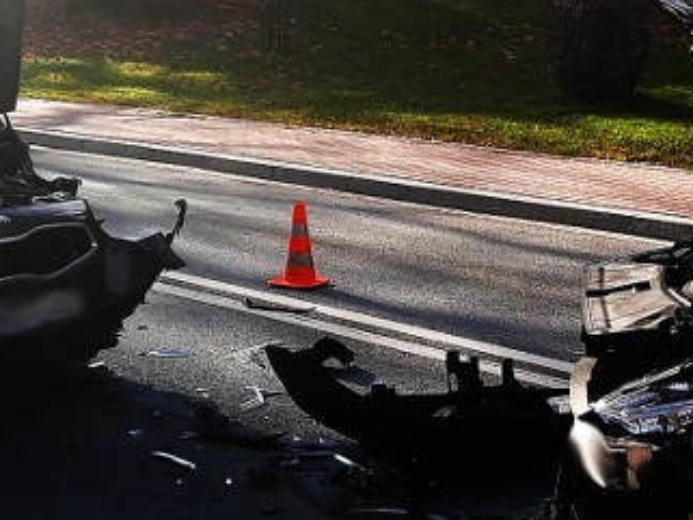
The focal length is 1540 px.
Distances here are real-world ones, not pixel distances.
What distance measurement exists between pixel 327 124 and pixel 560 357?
36.3 ft

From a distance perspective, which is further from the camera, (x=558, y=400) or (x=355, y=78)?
(x=355, y=78)

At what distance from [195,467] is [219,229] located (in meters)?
5.68

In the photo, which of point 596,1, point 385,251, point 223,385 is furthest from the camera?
point 596,1

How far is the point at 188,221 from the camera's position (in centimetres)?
1213

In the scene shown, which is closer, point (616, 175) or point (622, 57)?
point (616, 175)

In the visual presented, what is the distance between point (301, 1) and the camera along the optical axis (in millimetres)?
29001

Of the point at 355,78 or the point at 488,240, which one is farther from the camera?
the point at 355,78

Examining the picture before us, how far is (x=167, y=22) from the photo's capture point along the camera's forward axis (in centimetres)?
2884

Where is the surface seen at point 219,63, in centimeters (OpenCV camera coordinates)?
(-202, -314, 2484)

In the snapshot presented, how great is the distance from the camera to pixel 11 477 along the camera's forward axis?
606cm

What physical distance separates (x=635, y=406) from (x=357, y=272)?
5.86 meters

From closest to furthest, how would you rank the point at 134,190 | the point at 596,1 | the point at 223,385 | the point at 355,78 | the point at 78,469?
the point at 78,469 → the point at 223,385 → the point at 134,190 → the point at 596,1 → the point at 355,78

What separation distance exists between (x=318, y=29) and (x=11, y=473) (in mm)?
21131

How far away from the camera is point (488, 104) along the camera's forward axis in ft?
64.6

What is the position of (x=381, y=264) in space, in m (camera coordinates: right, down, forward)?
(0.23, 0.03, 10.28)

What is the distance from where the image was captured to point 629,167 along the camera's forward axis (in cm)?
1441

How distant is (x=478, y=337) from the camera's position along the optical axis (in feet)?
26.4

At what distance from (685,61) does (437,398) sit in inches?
697

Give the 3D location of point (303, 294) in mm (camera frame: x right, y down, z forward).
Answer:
(-255, 207, 9282)

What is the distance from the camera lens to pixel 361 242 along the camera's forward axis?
1114 centimetres

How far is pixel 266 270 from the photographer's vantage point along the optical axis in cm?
1005

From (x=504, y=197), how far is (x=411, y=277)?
2907mm
